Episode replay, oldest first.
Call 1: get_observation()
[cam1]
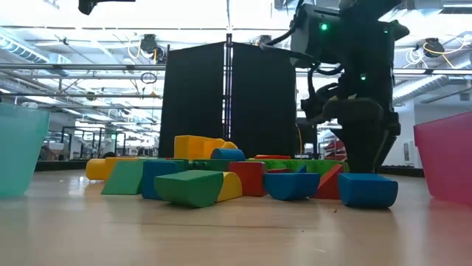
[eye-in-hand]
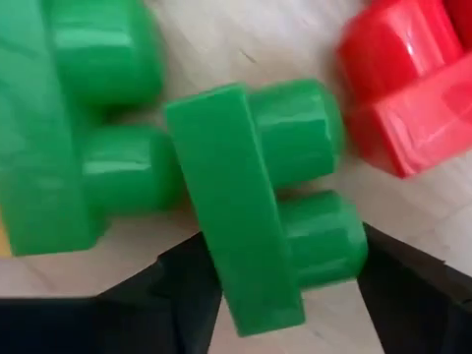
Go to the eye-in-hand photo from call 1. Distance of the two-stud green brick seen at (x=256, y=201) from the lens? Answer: About 3.0 in.
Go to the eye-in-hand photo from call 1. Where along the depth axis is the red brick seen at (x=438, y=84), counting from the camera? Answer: About 2.7 in.
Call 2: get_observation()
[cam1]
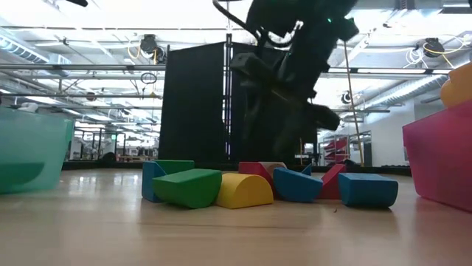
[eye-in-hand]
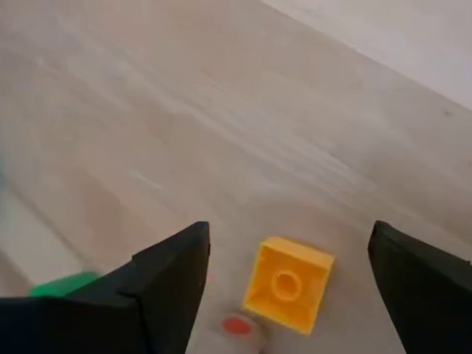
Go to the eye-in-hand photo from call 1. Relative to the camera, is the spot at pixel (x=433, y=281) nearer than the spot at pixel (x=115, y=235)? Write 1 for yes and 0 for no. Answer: 1
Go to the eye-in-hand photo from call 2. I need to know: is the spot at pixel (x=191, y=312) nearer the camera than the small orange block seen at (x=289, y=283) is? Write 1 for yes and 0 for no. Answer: 1
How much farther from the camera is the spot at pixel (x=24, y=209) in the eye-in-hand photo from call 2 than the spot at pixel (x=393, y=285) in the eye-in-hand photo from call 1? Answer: 6.5 in.
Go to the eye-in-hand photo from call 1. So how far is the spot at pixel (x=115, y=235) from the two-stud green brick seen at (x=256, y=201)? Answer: About 2.5 in.
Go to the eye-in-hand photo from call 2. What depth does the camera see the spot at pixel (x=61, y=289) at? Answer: About 8.1 in.
